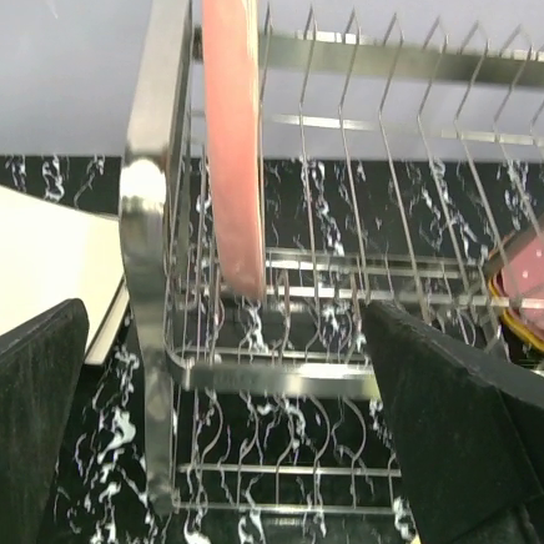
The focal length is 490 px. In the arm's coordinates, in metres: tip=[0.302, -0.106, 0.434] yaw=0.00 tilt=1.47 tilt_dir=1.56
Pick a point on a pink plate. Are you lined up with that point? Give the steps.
Pink plate: pixel (232, 107)
Spot straight below the gripper: (217, 387)
Offset right in the image ≈ -0.003 m
Offset up in the image ≈ 0.045 m
Image right, in the arm's axes = (cos(yaw), sin(yaw)) = (cos(0.00), sin(0.00)) = (1.000, 0.000)
Image up, in the arm's axes = (-sin(yaw), cos(yaw)) = (0.000, 1.000)
Move = offset right × image right + offset up × image up = -0.003 × (1.000, 0.000) + 0.045 × (0.000, 1.000) = (-0.003, 0.045) m
Target = tip + move = (0.302, -0.106) + (-0.003, 0.045) = (0.299, -0.061) m
Length of the move = √((-0.003)² + 0.045²) = 0.045 m
Lined up (within 0.02 m)? 0.045 ≥ 0.02, so no
